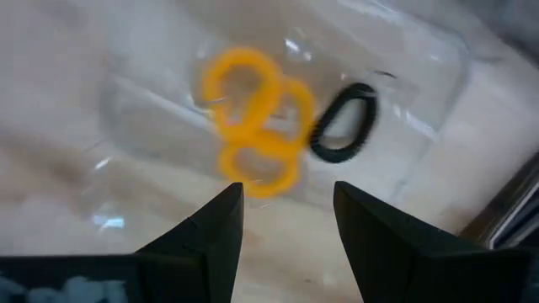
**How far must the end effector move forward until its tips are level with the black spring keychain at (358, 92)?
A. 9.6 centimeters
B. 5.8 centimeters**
A.

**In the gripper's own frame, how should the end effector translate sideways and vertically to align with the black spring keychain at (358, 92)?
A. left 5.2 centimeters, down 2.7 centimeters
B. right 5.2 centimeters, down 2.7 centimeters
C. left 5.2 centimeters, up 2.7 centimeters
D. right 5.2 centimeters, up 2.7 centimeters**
D.

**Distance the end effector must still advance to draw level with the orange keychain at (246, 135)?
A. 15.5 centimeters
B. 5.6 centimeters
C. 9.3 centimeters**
C.

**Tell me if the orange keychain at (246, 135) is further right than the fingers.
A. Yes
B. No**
B.

